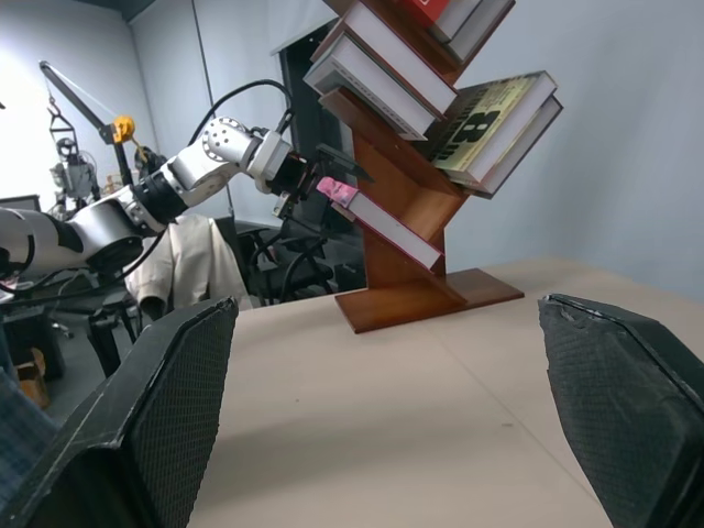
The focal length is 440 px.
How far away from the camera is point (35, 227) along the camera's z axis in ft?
1.44

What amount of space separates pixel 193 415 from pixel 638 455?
71 mm

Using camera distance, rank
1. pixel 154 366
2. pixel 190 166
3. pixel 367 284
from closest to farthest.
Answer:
pixel 154 366 < pixel 190 166 < pixel 367 284

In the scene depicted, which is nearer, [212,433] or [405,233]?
[212,433]

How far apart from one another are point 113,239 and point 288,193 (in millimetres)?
217

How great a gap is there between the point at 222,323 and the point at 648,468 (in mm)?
78

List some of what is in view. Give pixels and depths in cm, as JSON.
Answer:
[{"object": "pink book", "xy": [374, 221], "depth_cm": 57.5}, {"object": "bookshelf", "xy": [405, 202], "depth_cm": 80.6}]

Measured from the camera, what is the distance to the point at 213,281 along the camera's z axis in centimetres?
163.9

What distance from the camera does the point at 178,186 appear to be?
1.777ft

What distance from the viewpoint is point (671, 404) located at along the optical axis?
0.197ft

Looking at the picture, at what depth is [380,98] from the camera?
544 mm

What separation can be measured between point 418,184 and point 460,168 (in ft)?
0.66

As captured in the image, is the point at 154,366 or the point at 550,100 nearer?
the point at 154,366

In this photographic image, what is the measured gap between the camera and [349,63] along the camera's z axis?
0.53 m

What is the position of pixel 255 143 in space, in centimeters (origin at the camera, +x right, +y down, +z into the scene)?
(-11.3, -14.8, 54.1)

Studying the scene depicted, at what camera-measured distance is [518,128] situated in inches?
22.87

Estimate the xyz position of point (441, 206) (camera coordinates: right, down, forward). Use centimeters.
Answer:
(15.2, -9.1, 70.1)

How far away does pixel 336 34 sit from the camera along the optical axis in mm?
540
